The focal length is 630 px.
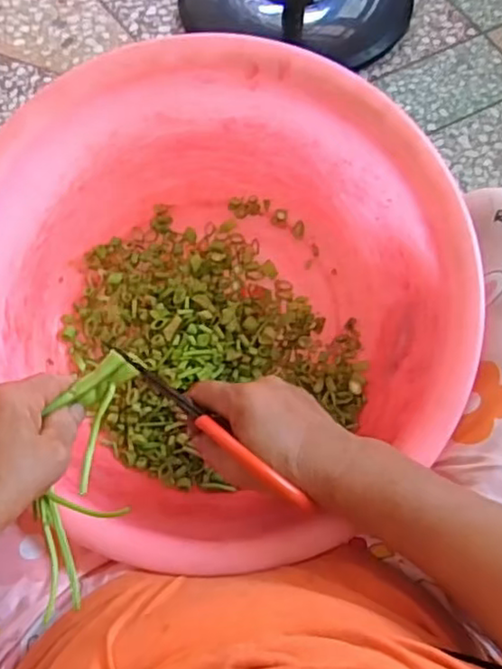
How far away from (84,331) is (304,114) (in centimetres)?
24.8

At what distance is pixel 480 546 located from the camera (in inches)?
13.42

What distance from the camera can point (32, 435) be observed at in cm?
35.2

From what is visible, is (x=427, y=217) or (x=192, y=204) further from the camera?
(x=192, y=204)

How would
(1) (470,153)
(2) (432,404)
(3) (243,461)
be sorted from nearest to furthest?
(3) (243,461), (2) (432,404), (1) (470,153)

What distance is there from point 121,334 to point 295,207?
0.188 meters

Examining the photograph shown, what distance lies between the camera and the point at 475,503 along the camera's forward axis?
36.3 cm

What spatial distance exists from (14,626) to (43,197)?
31.2 cm

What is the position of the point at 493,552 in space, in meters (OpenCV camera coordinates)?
(0.130, 0.117, 0.339)

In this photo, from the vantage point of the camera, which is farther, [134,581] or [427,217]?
[427,217]

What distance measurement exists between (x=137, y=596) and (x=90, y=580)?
48 millimetres

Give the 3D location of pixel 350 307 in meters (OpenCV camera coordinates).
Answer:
(0.086, -0.023, 0.555)

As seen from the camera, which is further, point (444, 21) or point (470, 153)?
point (444, 21)

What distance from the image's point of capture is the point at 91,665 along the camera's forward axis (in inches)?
12.28

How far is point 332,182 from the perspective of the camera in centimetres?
53.4

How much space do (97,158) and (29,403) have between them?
0.235 m

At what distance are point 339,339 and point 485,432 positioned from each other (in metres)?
0.160

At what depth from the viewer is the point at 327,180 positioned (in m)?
0.535

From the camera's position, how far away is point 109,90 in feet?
1.531

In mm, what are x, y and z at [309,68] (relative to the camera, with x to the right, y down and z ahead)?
(40, -185, 458)

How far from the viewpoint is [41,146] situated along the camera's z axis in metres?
0.468

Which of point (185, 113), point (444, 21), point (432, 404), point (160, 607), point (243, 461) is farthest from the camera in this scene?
point (444, 21)

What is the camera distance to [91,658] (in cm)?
31.6
